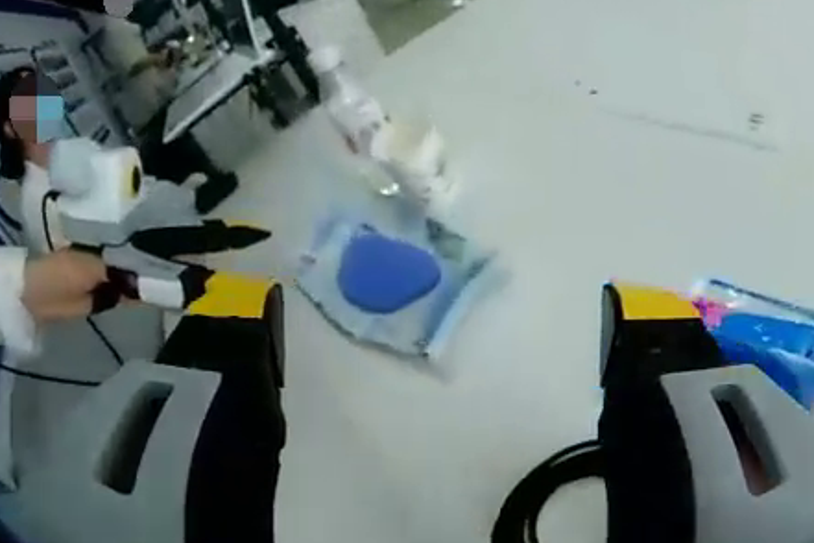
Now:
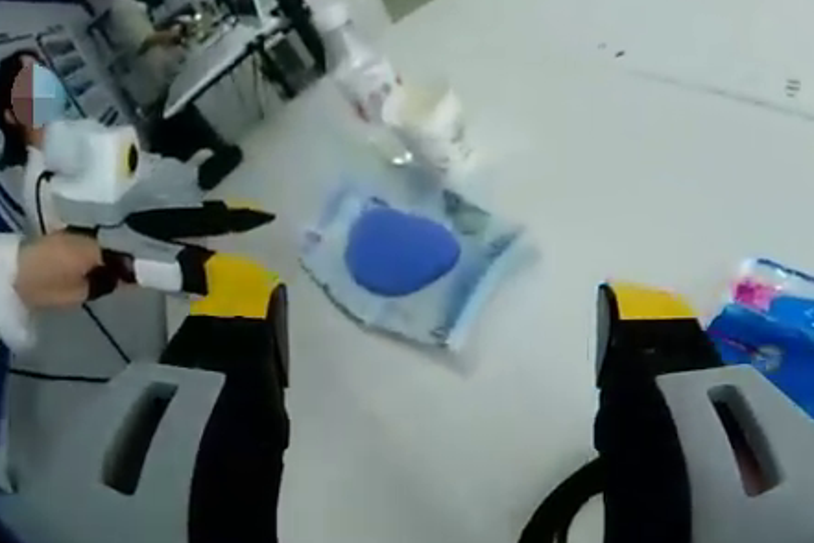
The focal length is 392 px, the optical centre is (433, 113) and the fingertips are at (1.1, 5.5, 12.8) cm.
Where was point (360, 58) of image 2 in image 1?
[352, 96]
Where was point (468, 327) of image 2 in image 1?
[445, 339]
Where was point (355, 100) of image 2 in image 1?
[346, 134]
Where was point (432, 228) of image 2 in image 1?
[416, 252]
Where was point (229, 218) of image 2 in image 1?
[227, 236]
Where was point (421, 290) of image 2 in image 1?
[405, 308]
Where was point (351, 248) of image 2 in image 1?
[343, 270]
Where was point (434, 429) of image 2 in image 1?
[417, 430]
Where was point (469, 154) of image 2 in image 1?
[451, 185]
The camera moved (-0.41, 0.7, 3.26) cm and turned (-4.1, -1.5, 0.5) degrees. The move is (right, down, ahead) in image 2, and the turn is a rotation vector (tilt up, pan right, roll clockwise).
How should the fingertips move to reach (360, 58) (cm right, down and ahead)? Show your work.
Match in image 1: (352, 96)
Lens distortion: too large to triangulate
Estimated depth: about 34.6 cm
Right of the camera = (x - centre x) * depth / focal length = (360 - 433) * 34.6 / 392 = -6.4 cm
Down from the camera = (y - centre y) * depth / focal length = (58 - 113) * 34.6 / 392 = -4.9 cm
Offset = (right, down, depth) - fingertips = (-6.4, -4.9, 34.6) - (1.1, 5.5, 12.8) = (-7.5, -10.4, 21.8) cm
Would the fingertips close on that exact spot? no
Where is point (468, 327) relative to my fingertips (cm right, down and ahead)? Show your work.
Match in image 1: (445, 339)
Lens distortion: too large to triangulate
Estimated depth: about 23.1 cm
Right of the camera: about 2.3 cm
Down from the camera: about 14.3 cm
Offset = (right, down, depth) - fingertips = (2.3, 14.3, 23.1) - (1.1, 5.5, 12.8) = (1.2, 8.8, 10.3) cm
Would the fingertips close on that exact spot? no
